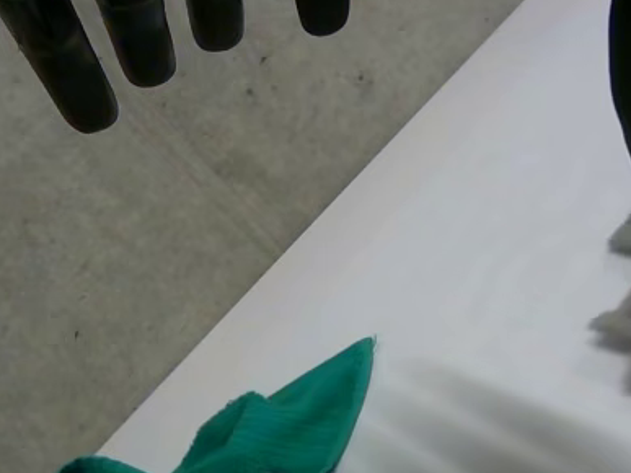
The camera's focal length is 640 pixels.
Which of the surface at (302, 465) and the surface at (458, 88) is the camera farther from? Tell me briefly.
My answer is the surface at (458, 88).

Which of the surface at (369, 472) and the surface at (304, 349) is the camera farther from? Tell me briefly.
My answer is the surface at (304, 349).

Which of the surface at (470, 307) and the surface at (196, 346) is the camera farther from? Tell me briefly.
My answer is the surface at (196, 346).

